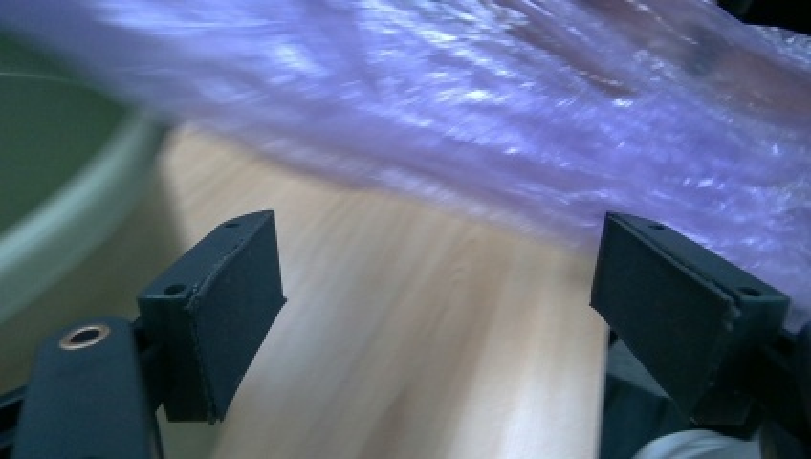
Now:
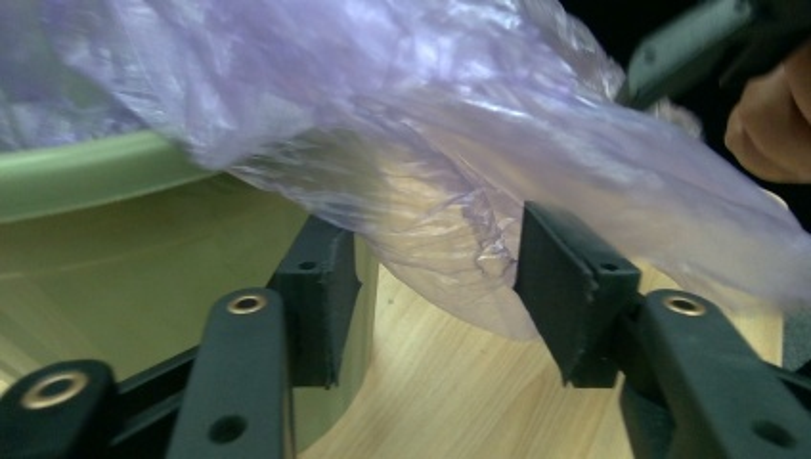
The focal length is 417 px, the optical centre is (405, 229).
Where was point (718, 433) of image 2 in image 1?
on the gripper
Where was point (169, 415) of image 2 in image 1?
on the gripper
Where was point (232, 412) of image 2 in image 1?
on the gripper
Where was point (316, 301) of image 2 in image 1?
on the gripper
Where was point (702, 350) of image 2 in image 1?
on the gripper
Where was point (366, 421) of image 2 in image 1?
out of view
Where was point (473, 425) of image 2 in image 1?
out of view
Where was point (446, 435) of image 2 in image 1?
out of view
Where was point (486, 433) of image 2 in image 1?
out of view
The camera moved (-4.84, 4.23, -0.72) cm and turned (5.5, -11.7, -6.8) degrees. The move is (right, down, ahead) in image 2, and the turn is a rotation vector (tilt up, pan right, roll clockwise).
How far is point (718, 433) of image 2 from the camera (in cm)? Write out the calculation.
Same point in image 1: it moves with the camera, so can't triangulate
Depth ≈ 4.9 cm
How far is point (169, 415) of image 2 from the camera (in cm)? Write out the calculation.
Same point in image 1: it moves with the camera, so can't triangulate
Depth ≈ 6.5 cm
